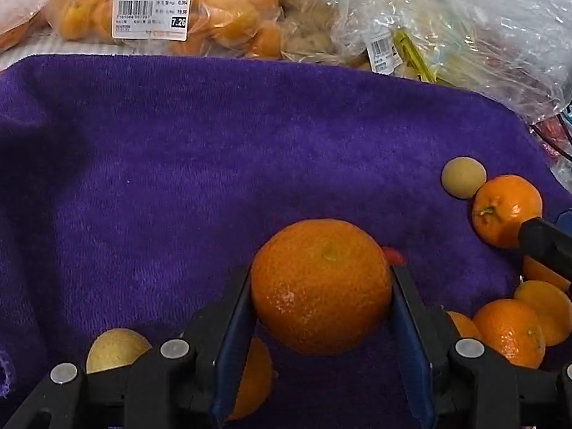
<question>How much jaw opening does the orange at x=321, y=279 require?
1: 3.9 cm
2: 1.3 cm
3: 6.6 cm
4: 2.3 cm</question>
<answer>1</answer>
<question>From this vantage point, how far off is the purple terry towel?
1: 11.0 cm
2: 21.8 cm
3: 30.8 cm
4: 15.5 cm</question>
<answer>4</answer>
